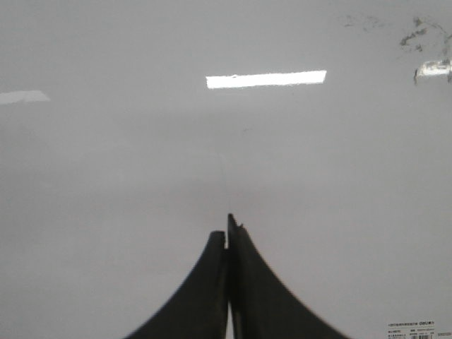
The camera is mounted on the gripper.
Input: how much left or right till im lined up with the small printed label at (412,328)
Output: 186 millimetres right
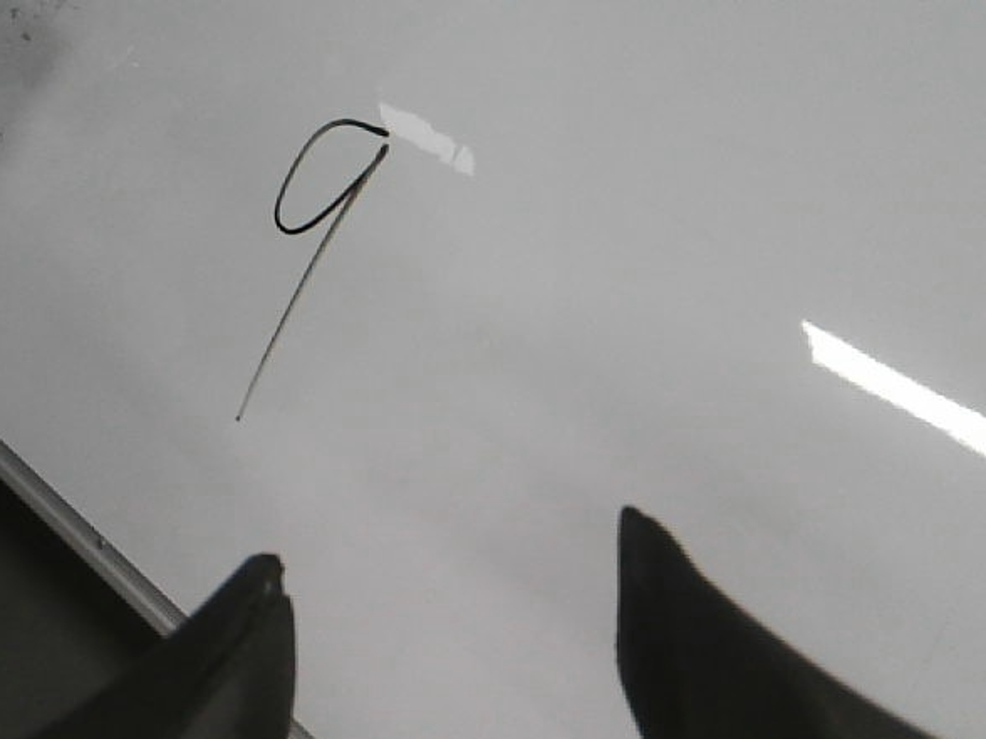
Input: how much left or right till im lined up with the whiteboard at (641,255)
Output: 78 millimetres right
